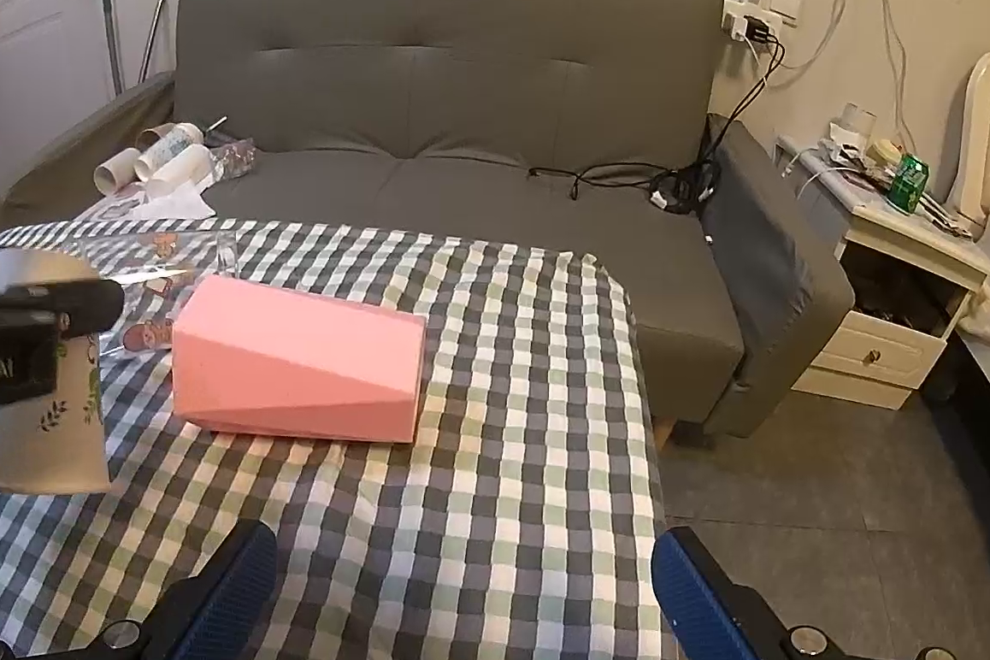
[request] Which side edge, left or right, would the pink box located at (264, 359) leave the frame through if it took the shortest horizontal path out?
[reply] left
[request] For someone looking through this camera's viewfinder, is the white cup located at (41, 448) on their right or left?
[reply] left
